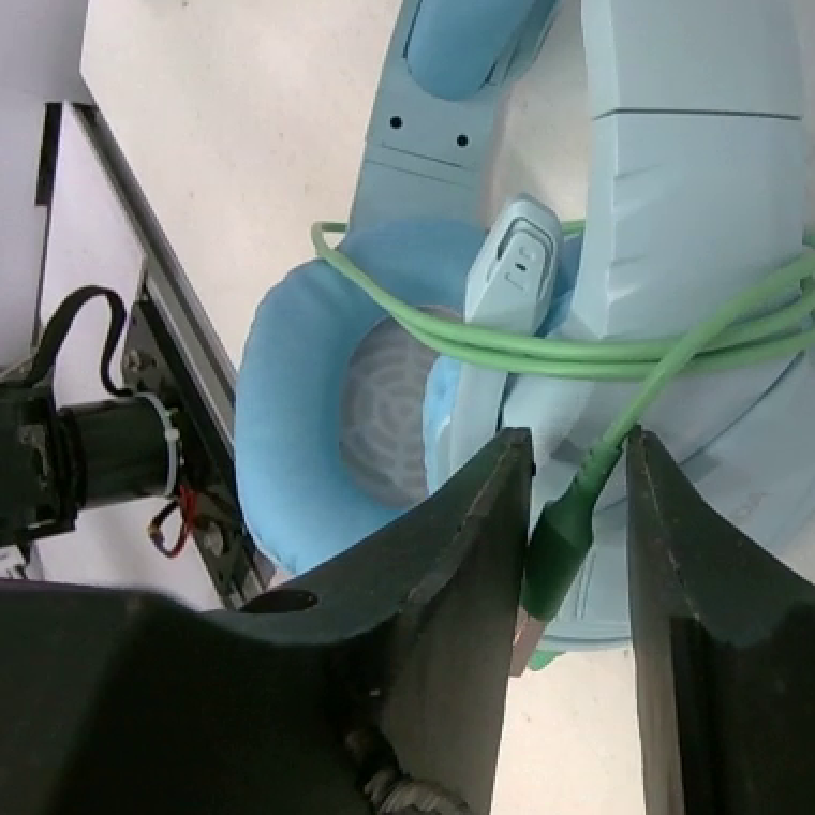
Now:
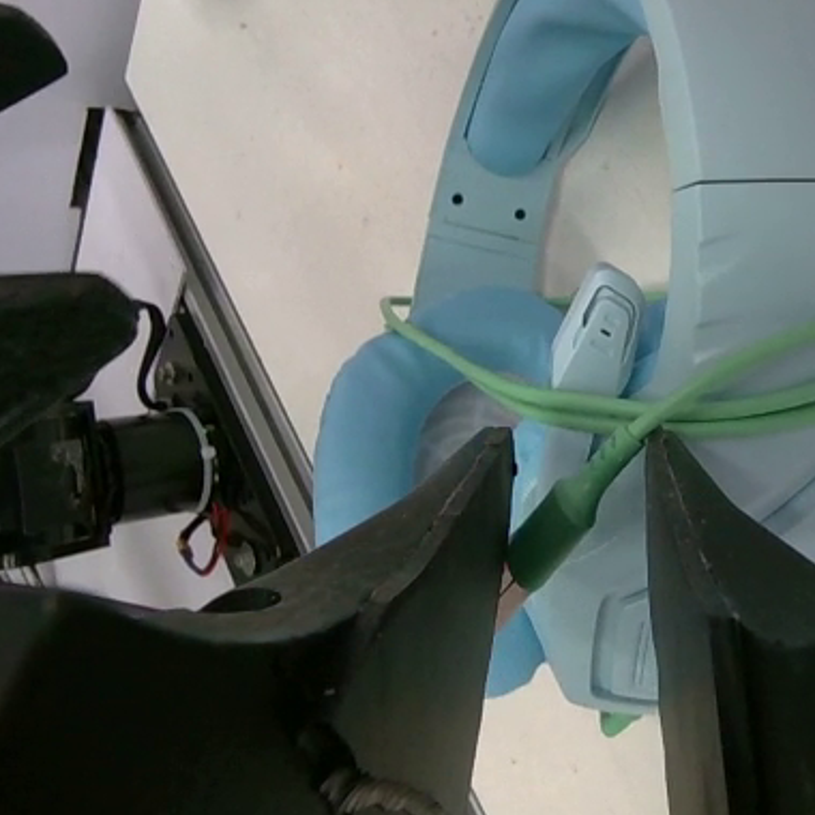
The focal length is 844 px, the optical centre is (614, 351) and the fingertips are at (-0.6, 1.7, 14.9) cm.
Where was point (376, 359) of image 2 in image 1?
[302, 287]
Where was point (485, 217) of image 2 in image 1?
[425, 143]
